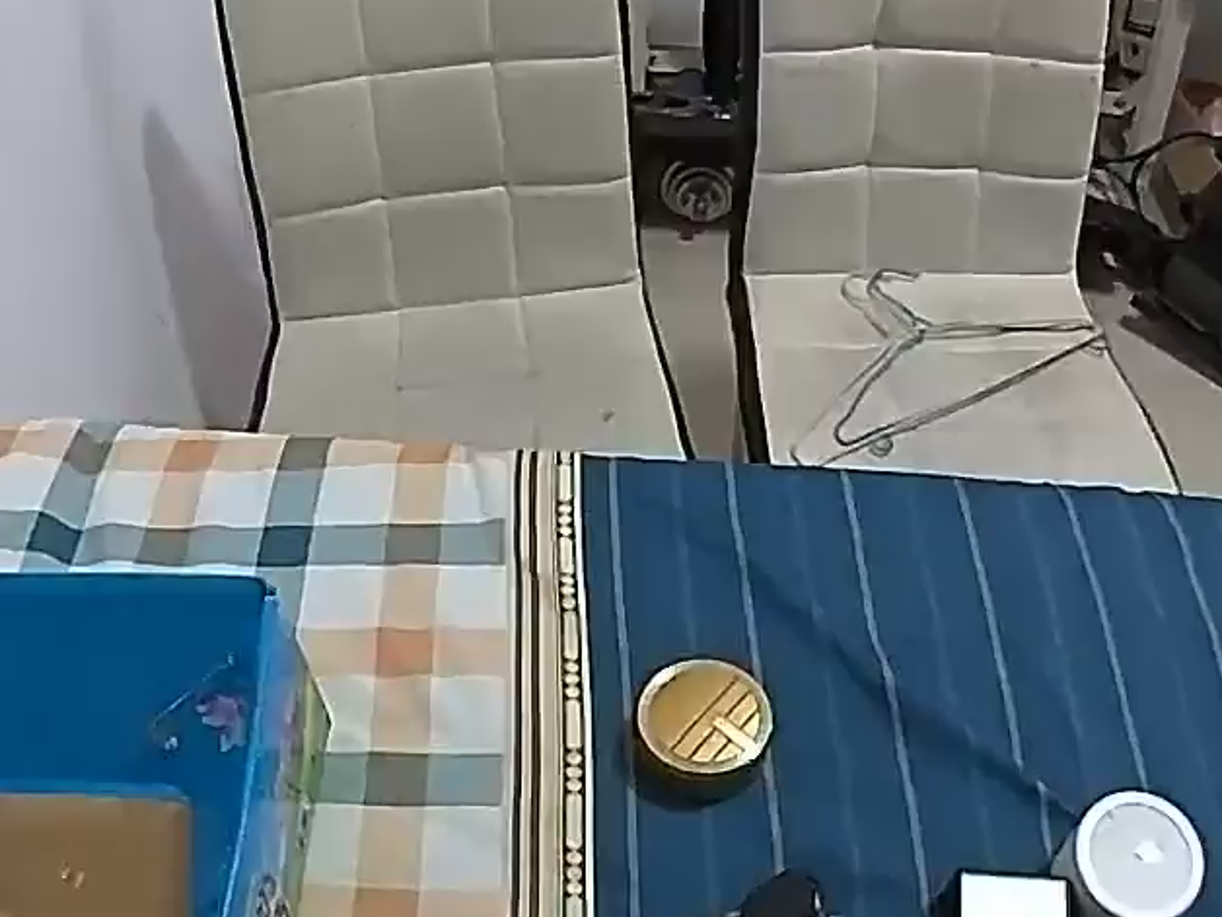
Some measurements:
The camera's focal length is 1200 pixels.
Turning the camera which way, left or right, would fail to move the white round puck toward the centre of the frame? Left
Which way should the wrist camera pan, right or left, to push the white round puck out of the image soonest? Left
